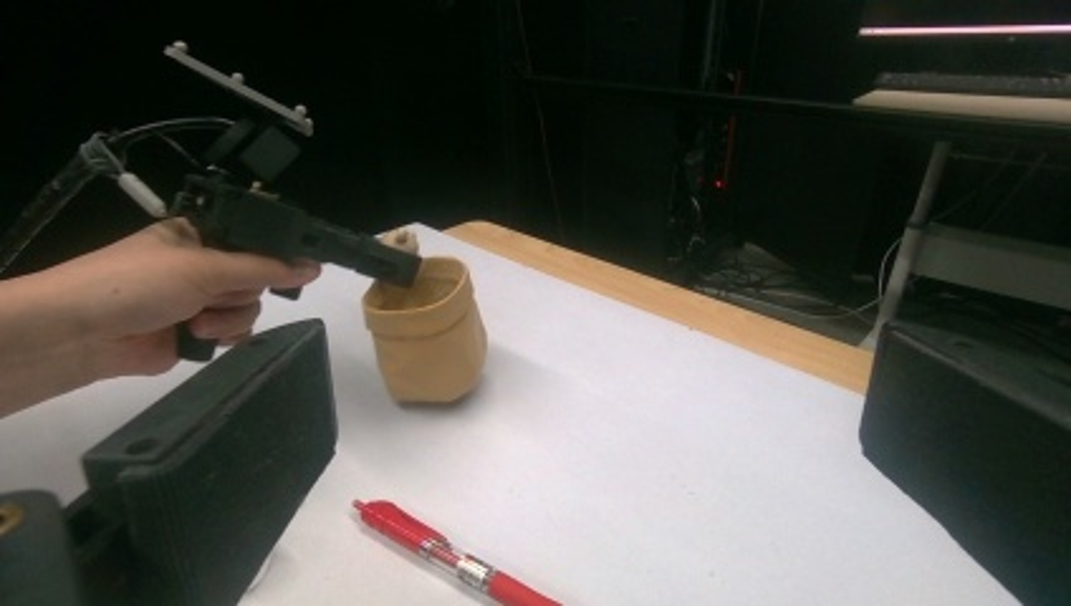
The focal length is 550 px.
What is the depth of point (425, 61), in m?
1.286
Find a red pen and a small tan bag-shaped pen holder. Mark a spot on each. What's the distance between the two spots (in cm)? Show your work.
Red pen: at (423, 539), depth ≈ 27.7 cm
Small tan bag-shaped pen holder: at (423, 319), depth ≈ 34.3 cm
Offset across the image ≈ 11.0 cm
Depth offset = 34.3 − 27.7 = 6.6 cm
Total distance = √(offset across the image² + depth offset²) = √(11.0² + 6.6²) = 12.8 cm
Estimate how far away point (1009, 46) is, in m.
1.369
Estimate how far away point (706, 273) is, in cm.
208.7
